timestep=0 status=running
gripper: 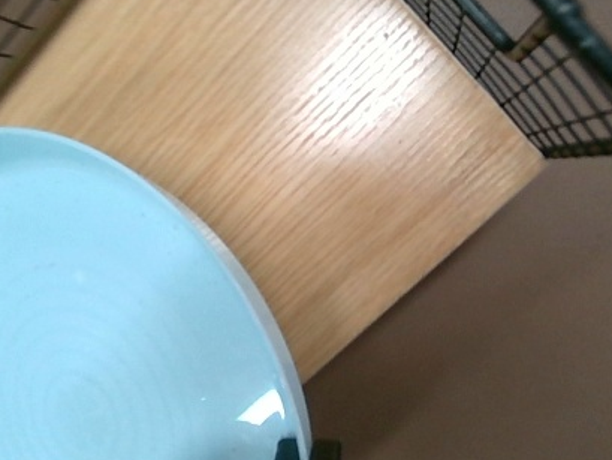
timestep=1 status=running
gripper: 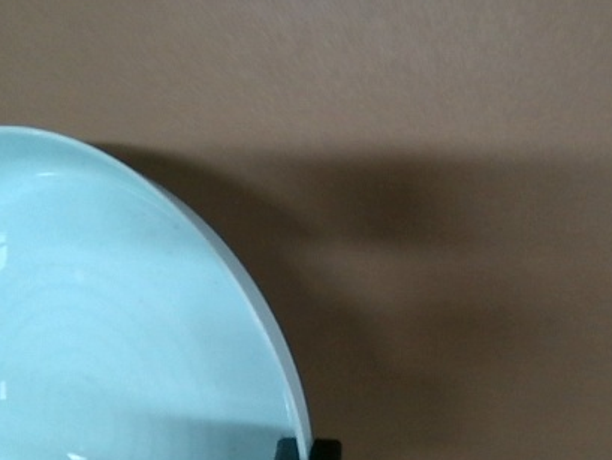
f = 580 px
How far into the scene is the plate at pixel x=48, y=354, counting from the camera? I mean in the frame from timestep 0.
Approx. 19.5 cm
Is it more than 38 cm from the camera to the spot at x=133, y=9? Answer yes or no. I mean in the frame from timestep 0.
No
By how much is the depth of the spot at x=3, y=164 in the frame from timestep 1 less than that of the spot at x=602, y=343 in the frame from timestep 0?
15.8 cm
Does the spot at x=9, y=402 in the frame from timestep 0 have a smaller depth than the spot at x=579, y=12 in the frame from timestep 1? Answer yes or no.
No
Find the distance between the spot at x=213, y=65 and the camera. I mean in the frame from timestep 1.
Approx. 19.6 cm
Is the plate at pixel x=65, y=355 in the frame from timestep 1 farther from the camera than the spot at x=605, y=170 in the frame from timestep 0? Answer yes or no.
No
